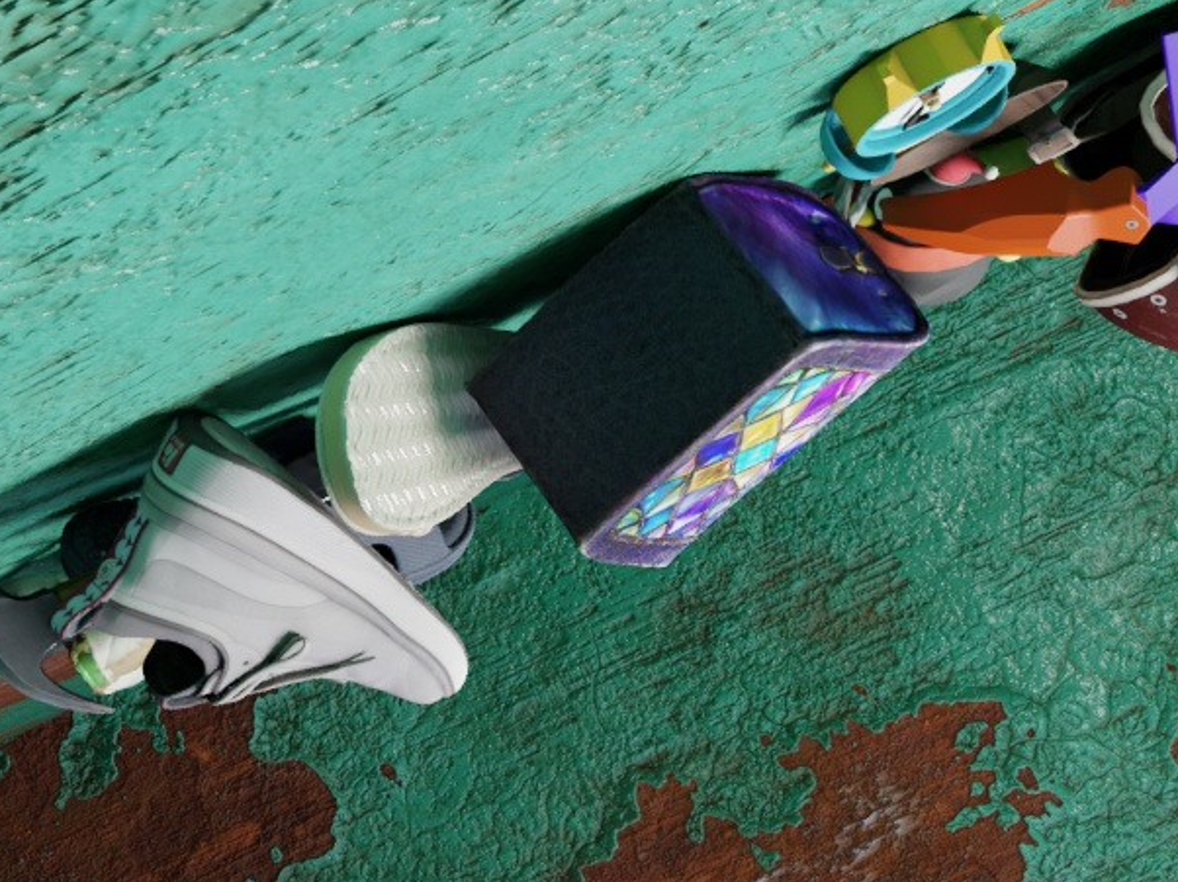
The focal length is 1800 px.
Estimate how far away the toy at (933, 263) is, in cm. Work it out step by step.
Opposite edges: (858, 231), (977, 164)
True size parallel to the image plane ≈ 8.8 cm
Size in pixels = √((977 − 858)² + (231 − 164)²) = 137 px
Depth = focal length × true size / size in pixels = 1800 × 8.8 / 137 = 115.6 cm
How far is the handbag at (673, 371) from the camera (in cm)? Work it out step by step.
Opposite edges: (540, 492), (849, 224)
True size parallel to the image plane ≈ 22.6 cm
Size in pixels = √((849 − 540)² + (492 − 224)²) = 409 px
Depth = focal length × true size / size in pixels = 1800 × 22.6 / 409 = 99.5 cm
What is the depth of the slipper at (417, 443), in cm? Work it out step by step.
Opposite edges: (416, 323), (415, 535)
True size parallel to the image plane ≈ 11.5 cm
Size in pixels = √((416 − 415)² + (535 − 323)²) = 212 px
Depth = focal length × true size / size in pixels = 1800 × 11.5 / 212 = 97.6 cm
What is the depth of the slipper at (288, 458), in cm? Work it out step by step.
Opposite edges: (76, 510), (477, 518)
True size parallel to the image plane ≈ 23.8 cm
Size in pixels = √((477 − 76)² + (518 − 510)²) = 401 px
Depth = focal length × true size / size in pixels = 1800 × 23.8 / 401 = 106.8 cm
